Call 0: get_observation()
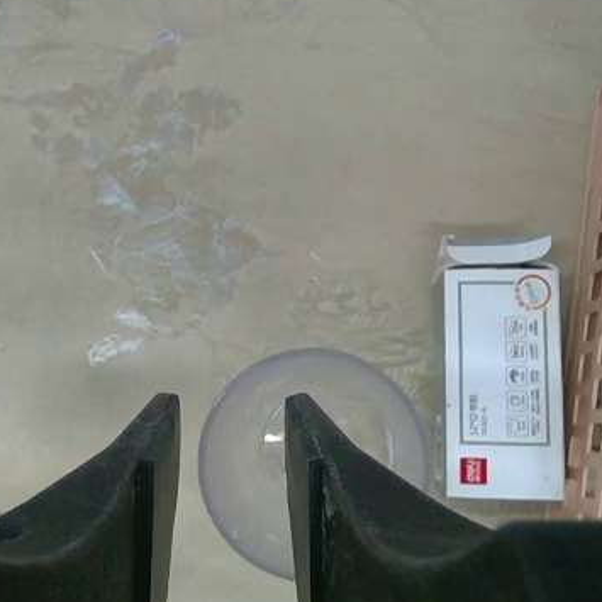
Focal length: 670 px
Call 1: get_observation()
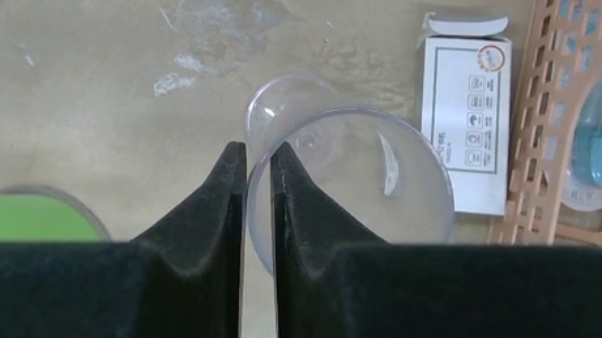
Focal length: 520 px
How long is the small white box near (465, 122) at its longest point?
around 11.1 centimeters
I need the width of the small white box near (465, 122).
around 5.4 centimeters
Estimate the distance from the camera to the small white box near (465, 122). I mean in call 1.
around 32.4 centimeters
